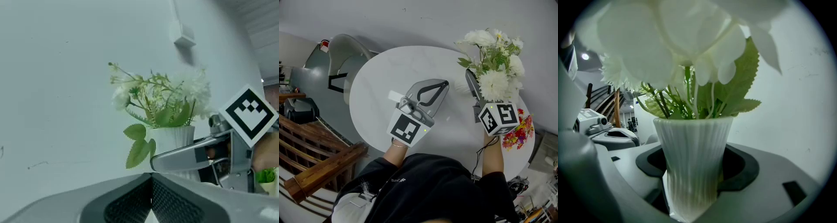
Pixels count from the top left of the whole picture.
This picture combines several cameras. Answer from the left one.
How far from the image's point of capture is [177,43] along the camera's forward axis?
438mm

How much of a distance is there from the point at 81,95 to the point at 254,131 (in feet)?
1.11

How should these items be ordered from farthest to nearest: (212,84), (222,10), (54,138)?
(222,10) → (212,84) → (54,138)

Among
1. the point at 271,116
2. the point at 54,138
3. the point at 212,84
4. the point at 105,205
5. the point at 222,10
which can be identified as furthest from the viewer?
the point at 222,10

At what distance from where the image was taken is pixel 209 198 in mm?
57

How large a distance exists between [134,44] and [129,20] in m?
0.10

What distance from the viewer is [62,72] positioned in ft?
0.87

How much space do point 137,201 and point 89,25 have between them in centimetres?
41.4

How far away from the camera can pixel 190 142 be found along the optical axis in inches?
7.26

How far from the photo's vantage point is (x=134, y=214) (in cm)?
7.8

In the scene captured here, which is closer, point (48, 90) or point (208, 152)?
point (208, 152)

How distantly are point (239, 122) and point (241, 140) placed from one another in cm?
2.6

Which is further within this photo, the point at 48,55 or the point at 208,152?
the point at 48,55

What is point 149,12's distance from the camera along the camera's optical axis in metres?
0.41

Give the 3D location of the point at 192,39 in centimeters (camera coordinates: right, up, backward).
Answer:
(20.5, 29.2, -42.9)

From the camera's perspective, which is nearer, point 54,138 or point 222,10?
point 54,138

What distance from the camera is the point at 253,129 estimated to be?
132 millimetres

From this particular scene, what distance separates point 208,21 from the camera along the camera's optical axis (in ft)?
2.02

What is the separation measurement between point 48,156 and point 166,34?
1.728ft

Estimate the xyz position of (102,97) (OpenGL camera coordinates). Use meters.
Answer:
(-0.092, 0.033, -0.301)

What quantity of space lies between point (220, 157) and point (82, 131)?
27.5cm

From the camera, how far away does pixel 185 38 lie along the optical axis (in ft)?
1.35

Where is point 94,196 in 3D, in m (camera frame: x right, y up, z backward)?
(-0.029, -0.052, -0.066)
